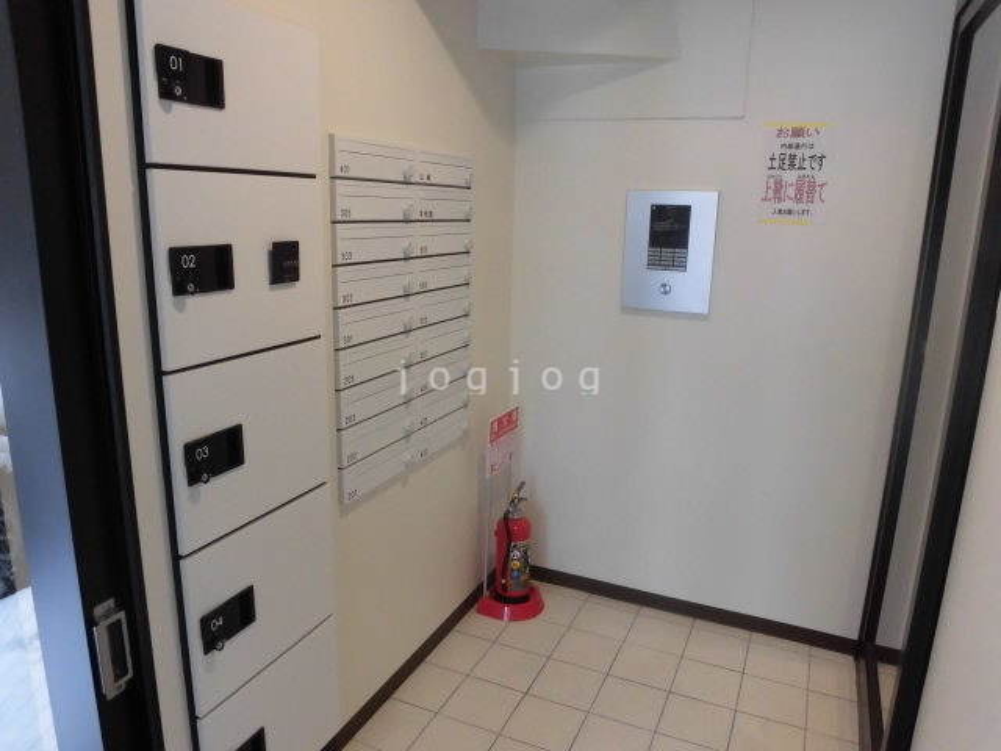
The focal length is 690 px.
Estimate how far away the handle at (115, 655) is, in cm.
124.7
